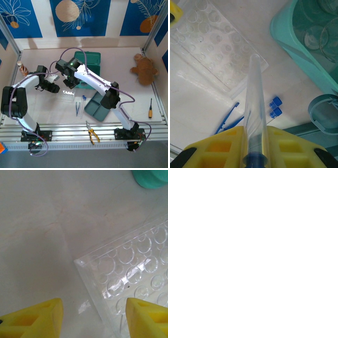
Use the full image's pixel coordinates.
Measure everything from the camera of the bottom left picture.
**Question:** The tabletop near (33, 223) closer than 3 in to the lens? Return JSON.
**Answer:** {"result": false}

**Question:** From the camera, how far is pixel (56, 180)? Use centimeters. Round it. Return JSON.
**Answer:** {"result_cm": 12}

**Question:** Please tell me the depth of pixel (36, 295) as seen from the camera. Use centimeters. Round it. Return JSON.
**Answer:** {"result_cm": 12}

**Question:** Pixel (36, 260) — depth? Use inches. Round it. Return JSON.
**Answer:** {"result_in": 5}

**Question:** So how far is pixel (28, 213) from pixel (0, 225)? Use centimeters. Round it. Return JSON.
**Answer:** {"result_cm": 2}

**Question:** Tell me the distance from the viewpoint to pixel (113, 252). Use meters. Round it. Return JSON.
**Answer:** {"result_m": 0.14}

